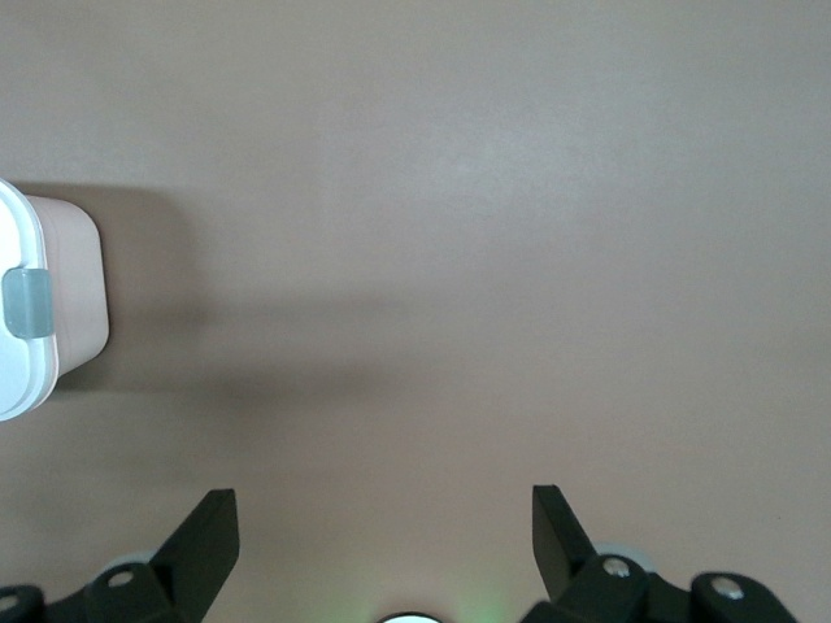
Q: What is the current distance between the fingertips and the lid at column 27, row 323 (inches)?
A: around 15.9 inches
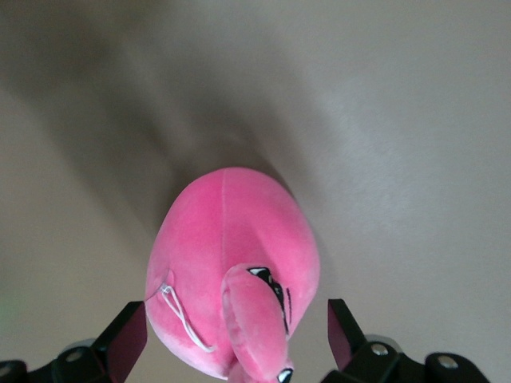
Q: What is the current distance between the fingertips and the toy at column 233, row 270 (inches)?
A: around 0.7 inches
